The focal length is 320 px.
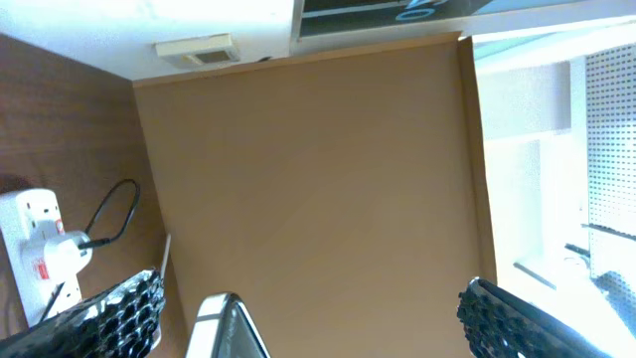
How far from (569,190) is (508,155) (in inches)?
21.45

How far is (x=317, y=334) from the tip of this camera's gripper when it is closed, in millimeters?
804

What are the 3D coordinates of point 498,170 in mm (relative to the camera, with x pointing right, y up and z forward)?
(1427, 72, 2546)

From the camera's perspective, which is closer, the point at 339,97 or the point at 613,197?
the point at 339,97

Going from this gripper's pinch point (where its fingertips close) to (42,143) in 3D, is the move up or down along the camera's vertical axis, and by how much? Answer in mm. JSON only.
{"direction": "up", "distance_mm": 82}

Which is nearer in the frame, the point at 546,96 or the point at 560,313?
the point at 546,96

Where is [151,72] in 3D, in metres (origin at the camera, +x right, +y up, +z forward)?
(-0.351, 0.226, 0.673)

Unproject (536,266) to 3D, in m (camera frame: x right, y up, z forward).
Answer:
(1.811, -0.718, 2.660)

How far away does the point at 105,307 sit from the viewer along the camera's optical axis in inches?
2.81

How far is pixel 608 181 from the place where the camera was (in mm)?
1775

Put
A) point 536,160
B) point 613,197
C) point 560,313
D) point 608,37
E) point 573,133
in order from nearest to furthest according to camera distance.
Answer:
point 608,37, point 613,197, point 573,133, point 560,313, point 536,160

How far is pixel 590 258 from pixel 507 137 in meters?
0.885

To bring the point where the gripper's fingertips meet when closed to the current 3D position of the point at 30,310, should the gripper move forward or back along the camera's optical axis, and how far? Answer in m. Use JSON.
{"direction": "forward", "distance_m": 0.263}

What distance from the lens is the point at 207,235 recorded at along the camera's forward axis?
30.73 inches

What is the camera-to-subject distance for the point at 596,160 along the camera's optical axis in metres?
1.830

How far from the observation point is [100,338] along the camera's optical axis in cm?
6.9

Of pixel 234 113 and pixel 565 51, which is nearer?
pixel 234 113

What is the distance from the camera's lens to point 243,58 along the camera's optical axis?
0.687 meters

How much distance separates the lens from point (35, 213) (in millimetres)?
366

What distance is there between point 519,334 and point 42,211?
18.87 inches

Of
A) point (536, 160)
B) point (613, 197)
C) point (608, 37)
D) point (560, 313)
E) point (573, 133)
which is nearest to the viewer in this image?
point (608, 37)

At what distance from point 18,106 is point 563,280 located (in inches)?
108.57

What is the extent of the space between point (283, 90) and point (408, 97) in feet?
0.970

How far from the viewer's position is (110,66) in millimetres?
593

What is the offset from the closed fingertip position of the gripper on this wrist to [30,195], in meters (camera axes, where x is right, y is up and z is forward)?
(-0.326, 0.016, 0.267)

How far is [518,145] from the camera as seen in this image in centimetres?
252.6

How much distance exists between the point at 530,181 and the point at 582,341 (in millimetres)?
3006
